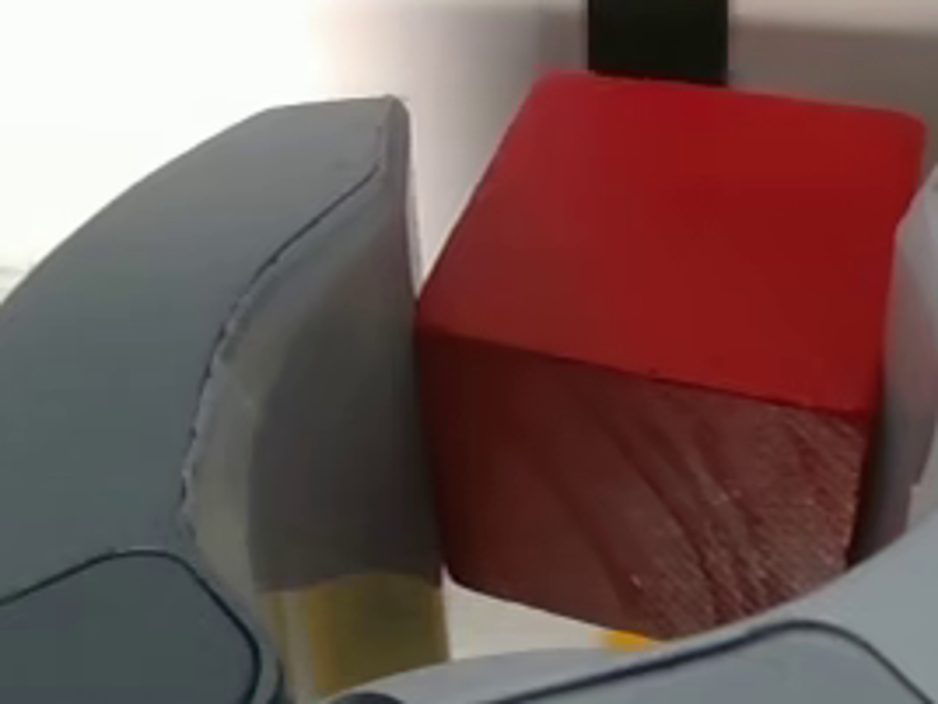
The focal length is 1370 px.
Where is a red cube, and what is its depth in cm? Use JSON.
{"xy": [649, 334], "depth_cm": 11.5}
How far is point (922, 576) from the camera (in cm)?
6.6
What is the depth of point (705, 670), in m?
0.062
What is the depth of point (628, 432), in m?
0.116
